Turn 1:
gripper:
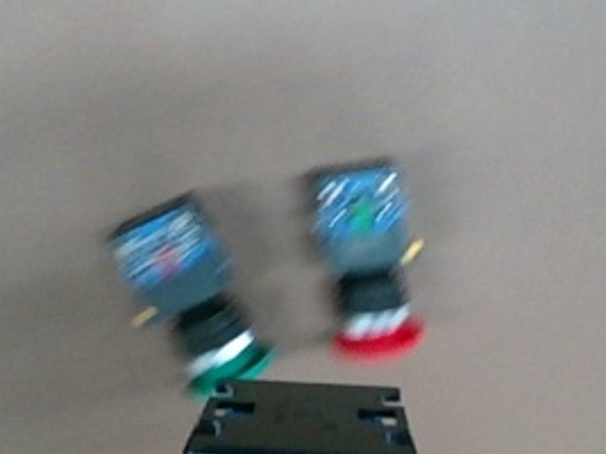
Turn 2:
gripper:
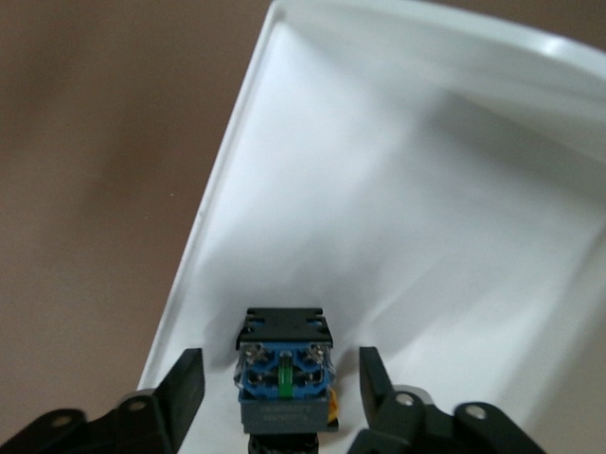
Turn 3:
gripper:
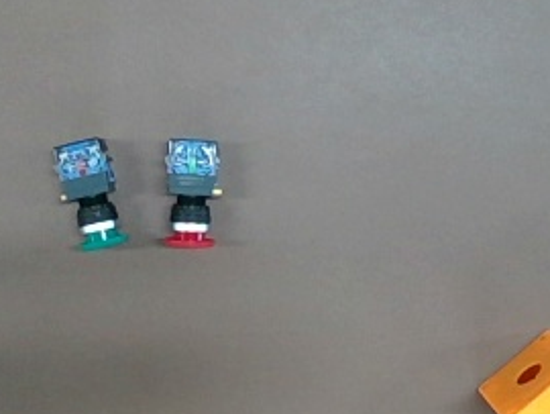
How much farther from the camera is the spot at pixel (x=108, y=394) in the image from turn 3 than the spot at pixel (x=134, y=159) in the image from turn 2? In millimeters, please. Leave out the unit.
257
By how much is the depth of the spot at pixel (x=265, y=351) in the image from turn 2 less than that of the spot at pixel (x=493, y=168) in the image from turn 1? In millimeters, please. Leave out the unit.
235
